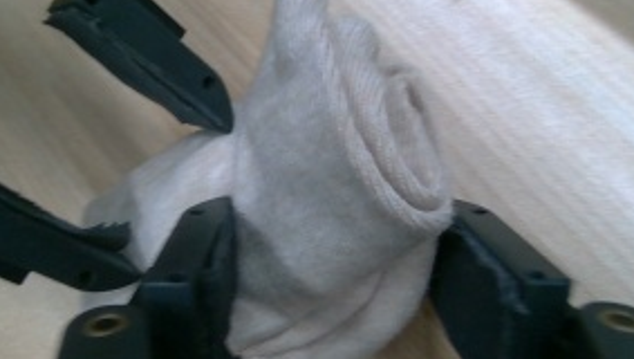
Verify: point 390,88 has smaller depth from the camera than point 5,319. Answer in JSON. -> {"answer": true}
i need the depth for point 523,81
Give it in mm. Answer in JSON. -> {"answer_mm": 119}
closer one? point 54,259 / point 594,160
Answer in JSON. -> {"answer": "point 54,259"}
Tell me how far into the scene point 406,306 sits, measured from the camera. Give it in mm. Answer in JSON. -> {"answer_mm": 81}
